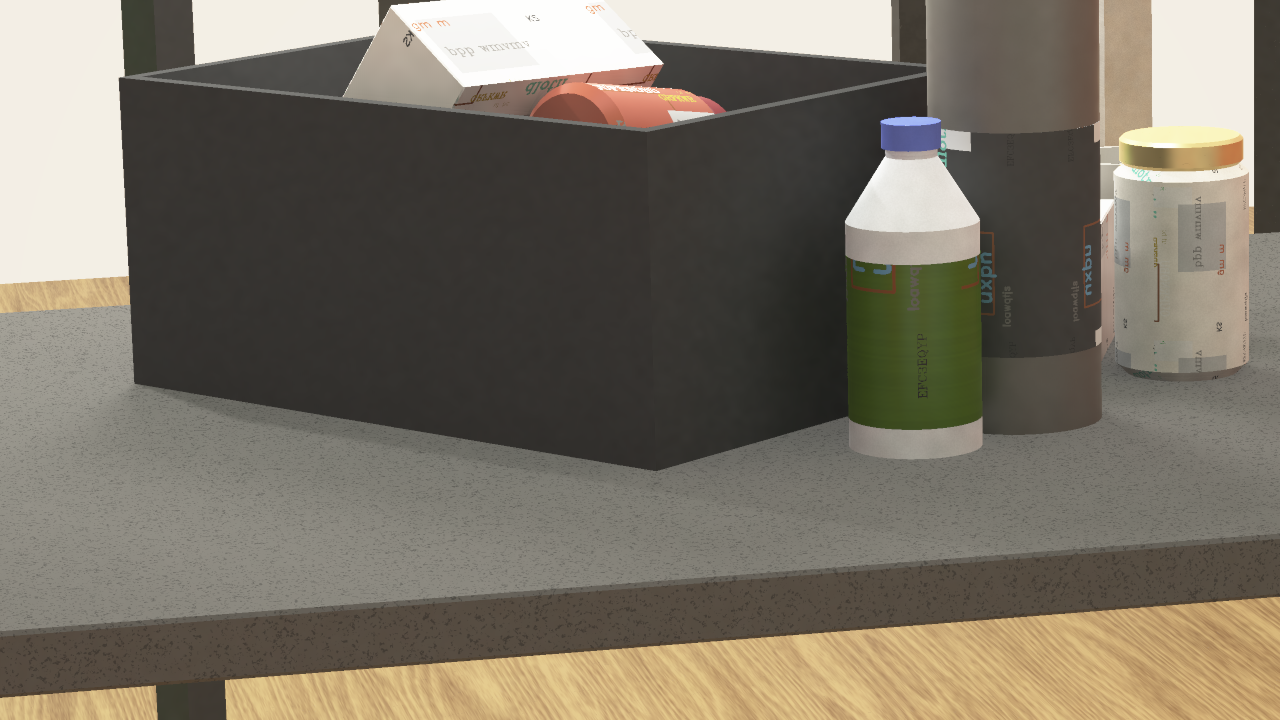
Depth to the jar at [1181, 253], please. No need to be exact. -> 2.4 m
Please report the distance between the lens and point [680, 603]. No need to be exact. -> 2.0 m
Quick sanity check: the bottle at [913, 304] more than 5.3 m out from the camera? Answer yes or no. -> no
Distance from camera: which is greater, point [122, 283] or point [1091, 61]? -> point [122, 283]
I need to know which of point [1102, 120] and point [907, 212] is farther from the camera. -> point [1102, 120]
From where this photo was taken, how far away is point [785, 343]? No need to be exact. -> 2.3 m
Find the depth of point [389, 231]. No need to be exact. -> 2.3 m
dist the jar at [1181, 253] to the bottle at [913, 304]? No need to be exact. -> 0.2 m
